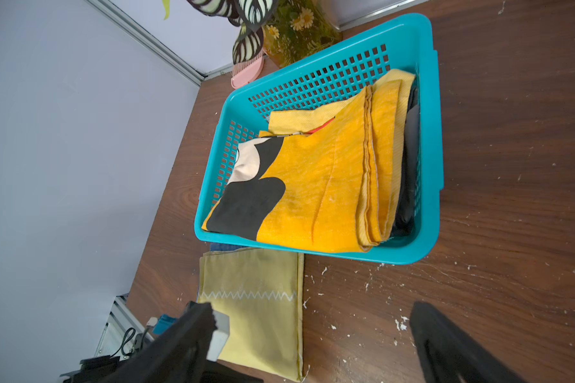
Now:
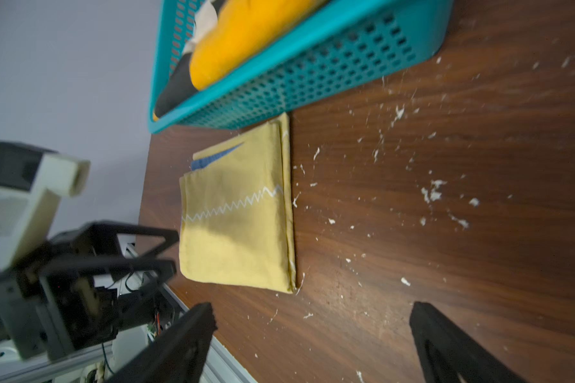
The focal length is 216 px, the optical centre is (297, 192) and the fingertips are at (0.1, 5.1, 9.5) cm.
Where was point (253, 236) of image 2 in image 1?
[267, 326]
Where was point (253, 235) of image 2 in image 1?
[267, 325]
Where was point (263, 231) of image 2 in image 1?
[277, 325]
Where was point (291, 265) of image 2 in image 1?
[300, 357]
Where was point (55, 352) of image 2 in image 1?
out of view
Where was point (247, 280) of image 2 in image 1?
[258, 363]
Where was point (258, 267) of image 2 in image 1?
[270, 354]
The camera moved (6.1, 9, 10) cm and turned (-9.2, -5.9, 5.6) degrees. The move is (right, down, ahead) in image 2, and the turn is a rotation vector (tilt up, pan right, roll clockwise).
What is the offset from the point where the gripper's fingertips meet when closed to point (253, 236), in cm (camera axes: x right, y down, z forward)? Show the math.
Same point in image 1: (267, 326)
Lens distortion: small
Corrected for the turn = (267, 326) rotated by (9.2, 5.9, -5.6) degrees = (301, 282)
Parallax in x = 301 - 253 = 48 px
Pixels from centre = 301 - 297 = 4 px
Depth = (focal length · move right - pixels from centre · move ahead) / parallax = (216 · 6.1 - 4 · 10) / 48 = (1317.6 - 40) / 48 = 1277.6 / 48 = 26.6 cm
Right of the camera ≈ -5.5 cm
Down from the camera ≈ 5.1 cm
Offset = (right, down, depth) - fingertips = (-5.5, 5.1, 26.6) - (0.1, 5.1, 9.5) = (-5.6, 0.0, 17.1) cm
If I closed now, would that point be between the fingertips? no
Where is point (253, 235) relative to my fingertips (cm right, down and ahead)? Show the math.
Same point in image 1: (267, 325)
Lens distortion: small
Corrected for the turn = (267, 325) rotated by (9.2, 5.9, -5.6) degrees = (301, 282)
Parallax in x = 301 - 253 = 48 px
Pixels from centre = 301 - 297 = 4 px
Depth = (focal length · move right - pixels from centre · move ahead) / parallax = (216 · 6.1 - 4 · 10) / 48 = (1317.6 - 40) / 48 = 1277.6 / 48 = 26.6 cm
Right of the camera ≈ -5.4 cm
Down from the camera ≈ 4.9 cm
Offset = (right, down, depth) - fingertips = (-5.4, 4.9, 26.6) - (0.1, 5.1, 9.5) = (-5.5, -0.2, 17.1) cm
If I closed now, would that point be between the fingertips? no
